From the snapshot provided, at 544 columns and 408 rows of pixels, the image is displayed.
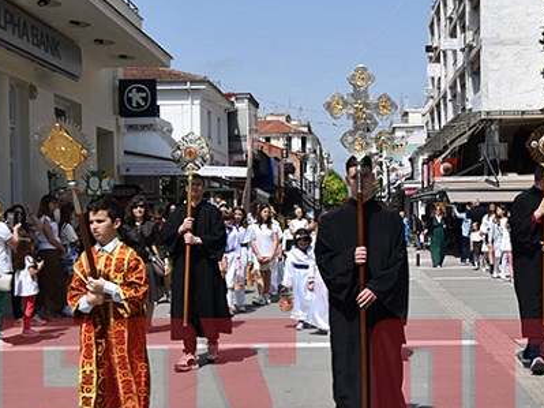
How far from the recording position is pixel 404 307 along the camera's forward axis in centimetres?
619

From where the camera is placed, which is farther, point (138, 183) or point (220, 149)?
point (220, 149)

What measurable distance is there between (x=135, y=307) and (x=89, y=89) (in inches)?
737

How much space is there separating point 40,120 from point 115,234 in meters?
14.8

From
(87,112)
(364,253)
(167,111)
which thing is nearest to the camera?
(364,253)

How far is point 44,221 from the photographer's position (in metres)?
13.6

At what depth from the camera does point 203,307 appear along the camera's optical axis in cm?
932

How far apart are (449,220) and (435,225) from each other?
27.3ft

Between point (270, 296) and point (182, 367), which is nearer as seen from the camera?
point (182, 367)

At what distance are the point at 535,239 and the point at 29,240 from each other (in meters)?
6.61

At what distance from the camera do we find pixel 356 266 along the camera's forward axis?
614cm

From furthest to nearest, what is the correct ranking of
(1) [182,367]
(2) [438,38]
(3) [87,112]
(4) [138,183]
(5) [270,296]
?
(2) [438,38] > (4) [138,183] > (3) [87,112] > (5) [270,296] > (1) [182,367]

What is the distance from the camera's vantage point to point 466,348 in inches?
413

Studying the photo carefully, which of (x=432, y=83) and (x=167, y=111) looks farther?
(x=432, y=83)

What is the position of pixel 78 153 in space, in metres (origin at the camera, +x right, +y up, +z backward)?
(-1.23, 0.32, -6.20)

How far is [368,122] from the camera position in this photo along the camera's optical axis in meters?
12.1

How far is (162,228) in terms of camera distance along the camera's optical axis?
9500 mm

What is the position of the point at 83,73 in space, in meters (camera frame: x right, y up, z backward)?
(-4.54, 3.15, -23.55)

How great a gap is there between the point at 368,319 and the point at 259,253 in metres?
10.1

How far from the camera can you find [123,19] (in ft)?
66.3

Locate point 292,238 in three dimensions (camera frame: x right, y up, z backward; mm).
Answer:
(325, -541, -15032)

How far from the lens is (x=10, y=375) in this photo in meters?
9.27

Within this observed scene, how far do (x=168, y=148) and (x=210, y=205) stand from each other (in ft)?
68.3
